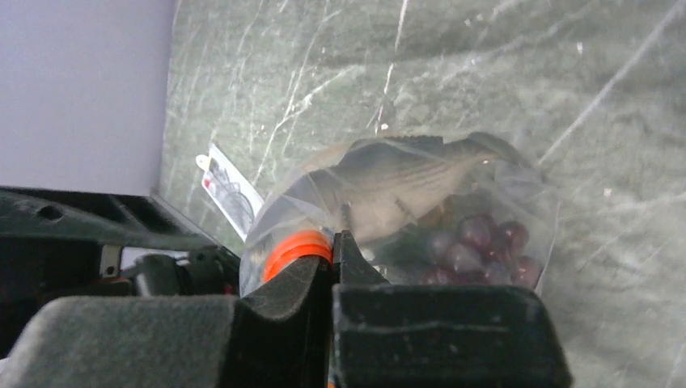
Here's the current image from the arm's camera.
Need the closer of the spot at <27, 309> and the spot at <599, 280> to the camera.
spot at <27, 309>
At what distance from the camera does the spot at <616, 145> appear, in cm?
24.6
Estimate how far from the lens the spot at <627, 285> is. [cm]
24.7
Give the depth of the spot at <398, 132> relative to the camera. [cm]
35.8
